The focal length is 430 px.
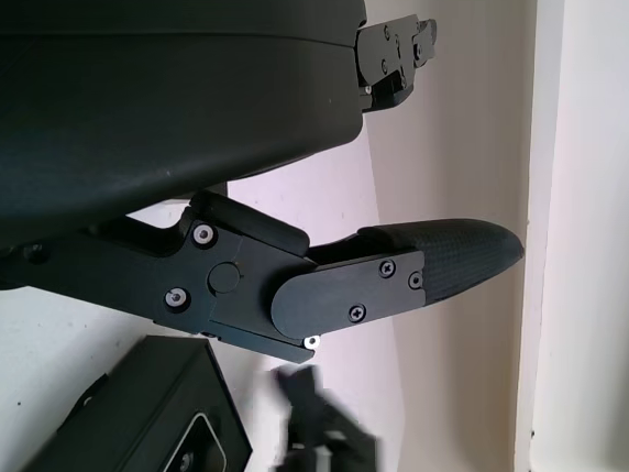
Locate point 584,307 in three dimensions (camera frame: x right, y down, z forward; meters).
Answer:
(0.345, 0.091, 0.542)

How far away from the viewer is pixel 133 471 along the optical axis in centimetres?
15.4

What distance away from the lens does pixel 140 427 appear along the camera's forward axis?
16.3cm

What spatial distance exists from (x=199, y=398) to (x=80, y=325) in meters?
0.059

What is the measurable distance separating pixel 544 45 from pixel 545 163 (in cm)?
11.7

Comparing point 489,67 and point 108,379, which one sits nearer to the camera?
point 108,379

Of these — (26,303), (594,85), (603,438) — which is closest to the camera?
(26,303)

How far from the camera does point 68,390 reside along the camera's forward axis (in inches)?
6.83

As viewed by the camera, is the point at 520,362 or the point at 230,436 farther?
the point at 520,362

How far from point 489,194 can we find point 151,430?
44.9 centimetres

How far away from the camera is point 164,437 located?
6.71 inches

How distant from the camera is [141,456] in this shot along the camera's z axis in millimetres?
158

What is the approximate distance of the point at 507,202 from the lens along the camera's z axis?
50.0 cm

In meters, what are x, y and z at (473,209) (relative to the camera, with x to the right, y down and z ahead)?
(0.193, -0.032, 0.518)

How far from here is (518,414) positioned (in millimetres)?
557

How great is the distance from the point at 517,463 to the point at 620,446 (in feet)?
0.609

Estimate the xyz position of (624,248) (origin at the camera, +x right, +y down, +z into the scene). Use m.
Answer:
(0.366, 0.014, 0.498)

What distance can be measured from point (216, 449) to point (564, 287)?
49.3 cm

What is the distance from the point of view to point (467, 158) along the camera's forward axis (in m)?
0.493

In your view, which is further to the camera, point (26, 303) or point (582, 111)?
point (582, 111)

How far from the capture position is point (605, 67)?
0.428 m

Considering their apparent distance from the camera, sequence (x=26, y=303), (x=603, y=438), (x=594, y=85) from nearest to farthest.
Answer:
(x=26, y=303), (x=594, y=85), (x=603, y=438)
